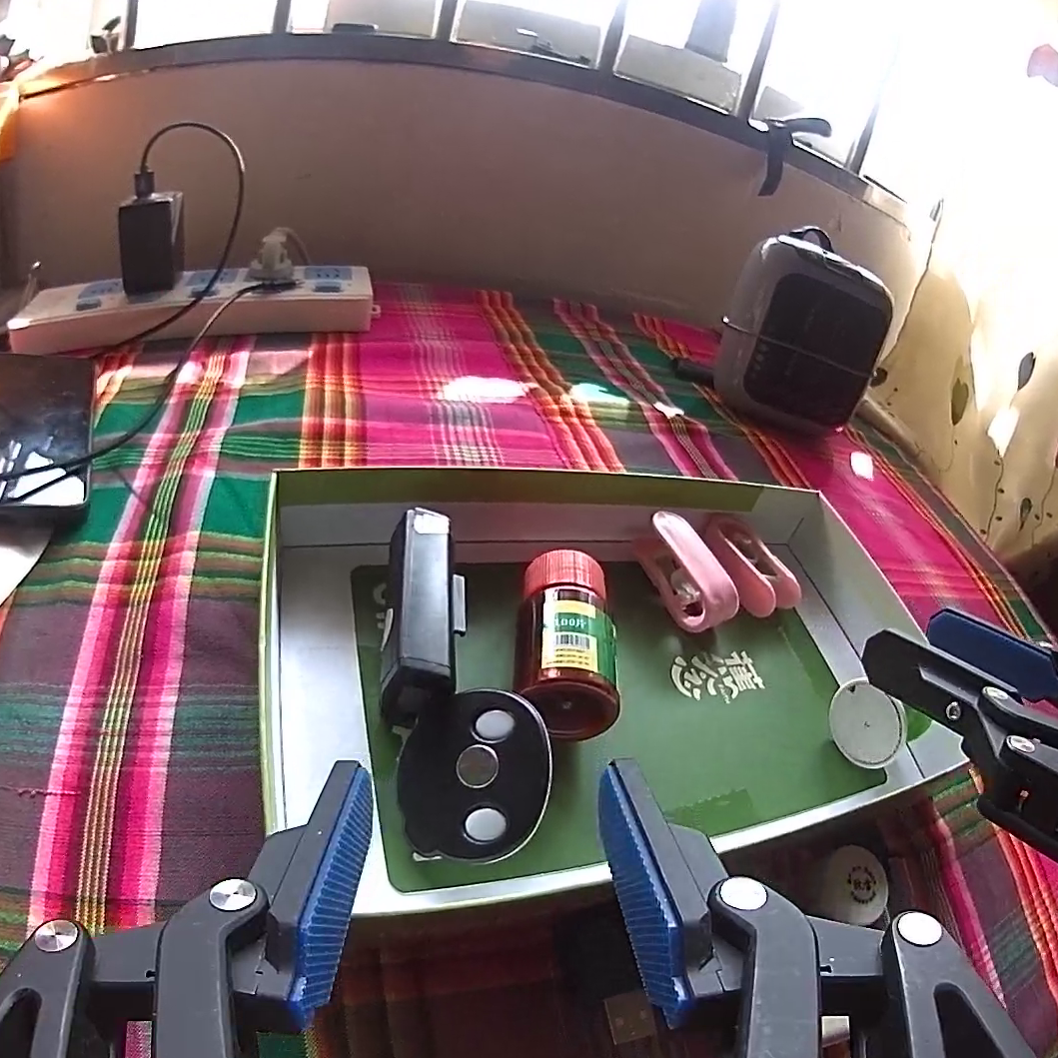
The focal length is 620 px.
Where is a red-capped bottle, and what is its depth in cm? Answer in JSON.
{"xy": [565, 638], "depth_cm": 17.1}
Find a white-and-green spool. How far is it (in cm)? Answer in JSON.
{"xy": [868, 723], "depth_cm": 19.2}
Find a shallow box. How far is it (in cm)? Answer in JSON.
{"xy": [324, 499], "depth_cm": 20.8}
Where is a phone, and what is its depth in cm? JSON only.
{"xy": [14, 449], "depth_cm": 20.6}
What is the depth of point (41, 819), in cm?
13.5
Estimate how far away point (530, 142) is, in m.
0.404
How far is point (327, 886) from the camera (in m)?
0.083
